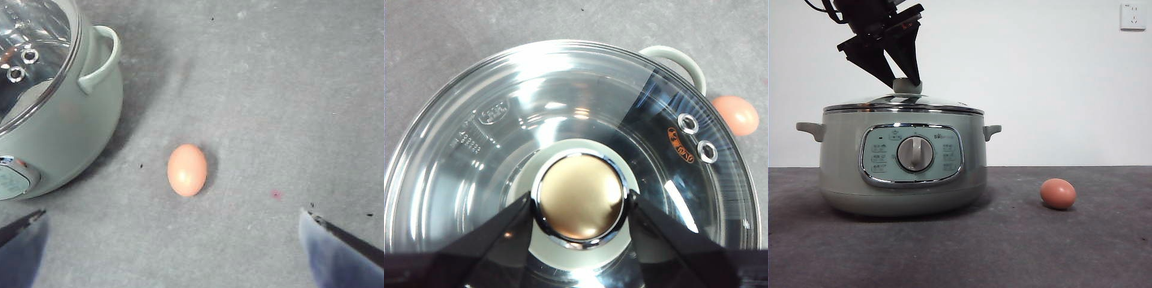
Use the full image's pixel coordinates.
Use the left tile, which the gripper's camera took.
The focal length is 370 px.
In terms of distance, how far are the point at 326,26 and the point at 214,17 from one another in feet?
0.485

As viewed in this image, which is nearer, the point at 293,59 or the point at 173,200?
the point at 173,200

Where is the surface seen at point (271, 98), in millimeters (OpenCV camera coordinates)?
(94, -54, 438)

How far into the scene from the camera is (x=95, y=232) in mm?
404

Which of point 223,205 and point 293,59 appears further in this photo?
point 293,59

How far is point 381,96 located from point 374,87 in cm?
1.4

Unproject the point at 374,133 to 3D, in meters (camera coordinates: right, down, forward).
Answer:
(0.191, -0.011, 0.393)

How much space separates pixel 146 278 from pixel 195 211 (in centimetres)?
8.5

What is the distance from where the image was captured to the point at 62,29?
430 mm

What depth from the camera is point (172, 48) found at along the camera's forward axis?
506 millimetres

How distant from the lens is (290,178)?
0.388 m

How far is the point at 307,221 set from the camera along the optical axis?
5.15 inches

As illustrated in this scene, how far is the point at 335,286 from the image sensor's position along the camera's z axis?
11.0 cm

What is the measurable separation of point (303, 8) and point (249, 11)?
0.232 feet

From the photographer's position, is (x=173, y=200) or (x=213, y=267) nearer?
(x=213, y=267)

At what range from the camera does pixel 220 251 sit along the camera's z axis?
1.209ft

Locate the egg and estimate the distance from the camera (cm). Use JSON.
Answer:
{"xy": [187, 170], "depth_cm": 37.9}

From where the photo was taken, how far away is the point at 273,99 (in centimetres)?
43.6
